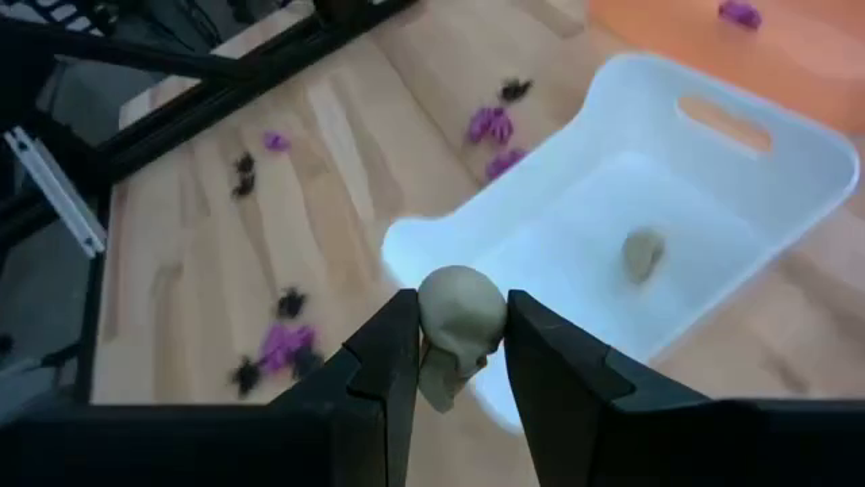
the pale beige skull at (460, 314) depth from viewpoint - 3.8 inches.
